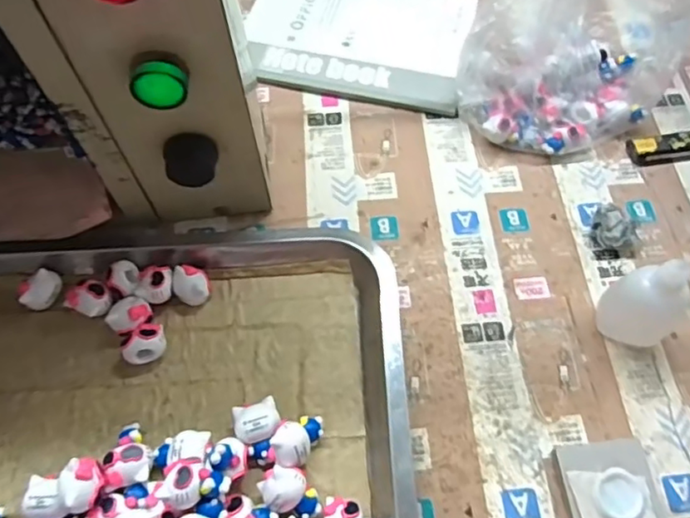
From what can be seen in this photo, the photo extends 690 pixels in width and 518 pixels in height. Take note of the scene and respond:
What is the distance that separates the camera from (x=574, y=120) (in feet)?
1.464

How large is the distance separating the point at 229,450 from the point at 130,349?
0.303 feet

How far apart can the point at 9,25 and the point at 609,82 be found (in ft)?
1.346

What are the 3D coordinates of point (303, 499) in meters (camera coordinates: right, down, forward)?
(-0.021, 0.129, 0.330)

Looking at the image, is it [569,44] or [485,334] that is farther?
[569,44]

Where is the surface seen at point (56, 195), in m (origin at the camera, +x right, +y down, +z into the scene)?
(-0.201, -0.045, 0.426)

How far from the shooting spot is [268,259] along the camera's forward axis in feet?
1.354

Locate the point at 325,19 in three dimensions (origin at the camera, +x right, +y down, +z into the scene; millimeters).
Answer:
(-16, -213, 517)

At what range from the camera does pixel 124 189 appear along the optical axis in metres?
0.394

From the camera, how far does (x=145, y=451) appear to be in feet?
1.115

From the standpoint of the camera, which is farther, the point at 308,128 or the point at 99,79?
the point at 308,128

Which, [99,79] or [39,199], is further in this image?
[39,199]

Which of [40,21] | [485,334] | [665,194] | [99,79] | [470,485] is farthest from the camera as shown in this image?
[665,194]

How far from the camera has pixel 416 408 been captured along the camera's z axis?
36.7cm

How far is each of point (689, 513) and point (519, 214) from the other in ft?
0.695

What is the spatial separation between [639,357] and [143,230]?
13.64 inches

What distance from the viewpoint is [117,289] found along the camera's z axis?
15.13 inches

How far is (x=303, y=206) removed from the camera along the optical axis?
0.437m

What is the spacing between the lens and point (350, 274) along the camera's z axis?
1.325ft

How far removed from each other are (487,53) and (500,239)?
14.5cm

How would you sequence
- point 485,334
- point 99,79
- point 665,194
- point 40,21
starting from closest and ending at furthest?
1. point 40,21
2. point 99,79
3. point 485,334
4. point 665,194

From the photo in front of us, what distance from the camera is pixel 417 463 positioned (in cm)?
35.1

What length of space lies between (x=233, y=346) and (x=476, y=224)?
19.0 cm
